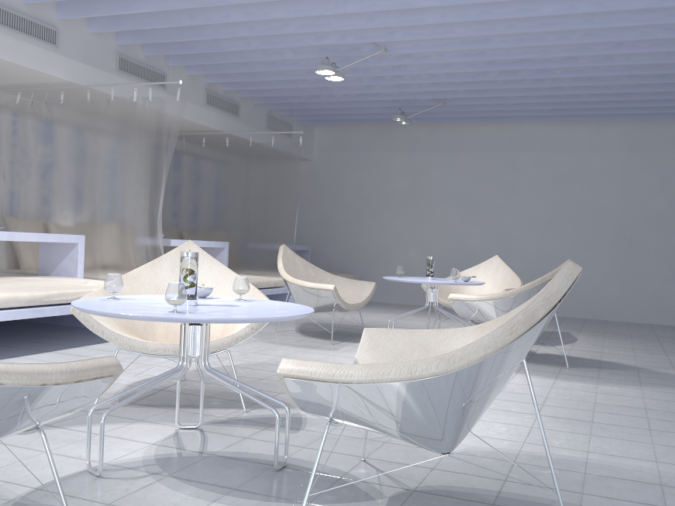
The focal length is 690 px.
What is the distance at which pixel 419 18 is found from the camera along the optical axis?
5139mm

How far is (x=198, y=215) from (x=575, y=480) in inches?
243

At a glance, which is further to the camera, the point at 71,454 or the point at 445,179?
the point at 445,179

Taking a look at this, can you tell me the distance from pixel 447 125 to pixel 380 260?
2094 millimetres

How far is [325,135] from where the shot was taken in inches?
398

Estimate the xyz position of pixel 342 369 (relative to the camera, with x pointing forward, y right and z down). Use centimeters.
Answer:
(169, 1, 29)

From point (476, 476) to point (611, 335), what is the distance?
199 inches

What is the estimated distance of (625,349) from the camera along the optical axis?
229 inches

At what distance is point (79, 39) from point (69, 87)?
0.40 m

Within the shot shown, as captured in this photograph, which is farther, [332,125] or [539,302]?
[332,125]

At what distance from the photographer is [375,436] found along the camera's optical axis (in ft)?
9.11

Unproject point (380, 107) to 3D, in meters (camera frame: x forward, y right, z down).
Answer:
(8.57, 0.54, -1.81)

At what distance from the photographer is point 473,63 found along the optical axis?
639 cm

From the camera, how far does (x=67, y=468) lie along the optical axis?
7.37 feet

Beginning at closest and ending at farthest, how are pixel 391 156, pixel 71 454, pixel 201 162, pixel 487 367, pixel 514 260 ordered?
pixel 487 367 < pixel 71 454 < pixel 201 162 < pixel 514 260 < pixel 391 156

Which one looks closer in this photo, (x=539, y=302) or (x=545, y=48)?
(x=539, y=302)

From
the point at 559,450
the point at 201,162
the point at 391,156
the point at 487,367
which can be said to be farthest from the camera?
the point at 391,156

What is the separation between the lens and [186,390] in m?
3.48

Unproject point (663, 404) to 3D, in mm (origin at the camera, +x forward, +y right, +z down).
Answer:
(3662, 1768, 819)

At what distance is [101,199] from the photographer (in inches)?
223

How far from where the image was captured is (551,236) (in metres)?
8.88

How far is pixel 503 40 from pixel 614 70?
4.43 feet

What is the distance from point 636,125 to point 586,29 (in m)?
3.63
